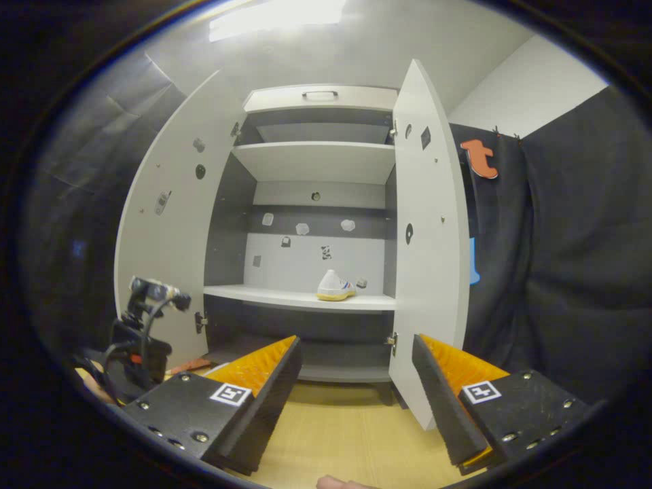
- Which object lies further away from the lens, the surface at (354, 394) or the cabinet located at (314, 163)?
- The cabinet located at (314, 163).
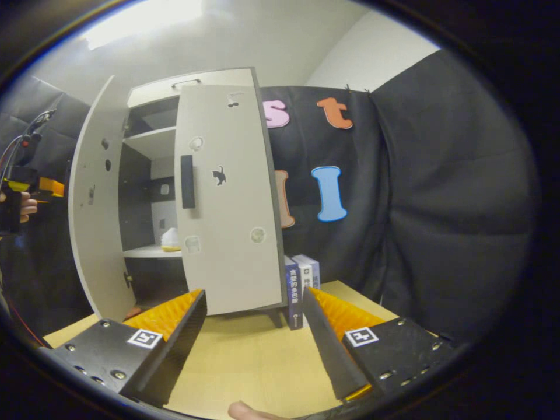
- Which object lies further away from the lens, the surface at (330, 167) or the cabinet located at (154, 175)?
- The surface at (330, 167).
